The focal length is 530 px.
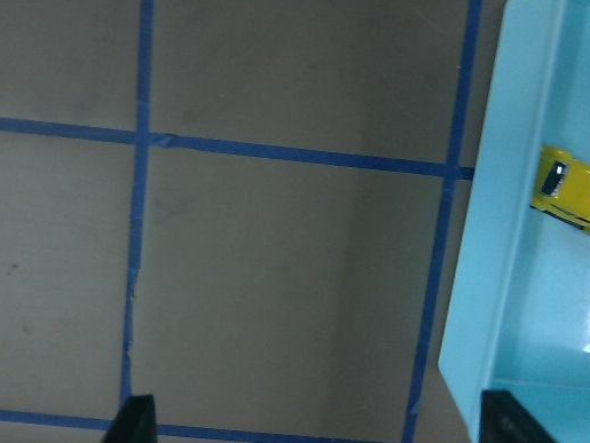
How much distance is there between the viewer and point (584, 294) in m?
0.44

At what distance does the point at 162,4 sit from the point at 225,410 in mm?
325

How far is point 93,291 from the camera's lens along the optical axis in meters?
0.42

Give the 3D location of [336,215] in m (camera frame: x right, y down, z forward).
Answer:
(0.032, -0.005, 0.417)

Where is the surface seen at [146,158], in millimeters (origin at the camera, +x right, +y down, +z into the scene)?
(-113, -48, 400)

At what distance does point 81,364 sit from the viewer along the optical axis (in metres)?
0.43

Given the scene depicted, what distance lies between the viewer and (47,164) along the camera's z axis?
39.6 cm

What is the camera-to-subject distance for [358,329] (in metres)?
0.44

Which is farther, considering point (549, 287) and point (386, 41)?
point (549, 287)

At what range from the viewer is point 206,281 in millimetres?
423

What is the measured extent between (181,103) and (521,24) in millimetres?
241

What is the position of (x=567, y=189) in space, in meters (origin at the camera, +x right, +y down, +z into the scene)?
(0.194, -0.023, 0.385)

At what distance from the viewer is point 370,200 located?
16.39 inches

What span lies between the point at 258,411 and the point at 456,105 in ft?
0.96

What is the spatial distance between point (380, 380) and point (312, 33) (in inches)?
11.13

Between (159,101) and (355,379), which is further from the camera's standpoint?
(355,379)

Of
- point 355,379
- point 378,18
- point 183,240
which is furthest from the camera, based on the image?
point 355,379

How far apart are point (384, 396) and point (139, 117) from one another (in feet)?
0.99

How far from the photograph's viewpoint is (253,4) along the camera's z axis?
1.249 feet

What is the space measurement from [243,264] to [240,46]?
0.546 ft

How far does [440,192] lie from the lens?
41.8 cm

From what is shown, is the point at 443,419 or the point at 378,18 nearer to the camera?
the point at 378,18

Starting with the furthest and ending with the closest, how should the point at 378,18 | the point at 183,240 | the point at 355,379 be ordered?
the point at 355,379
the point at 183,240
the point at 378,18
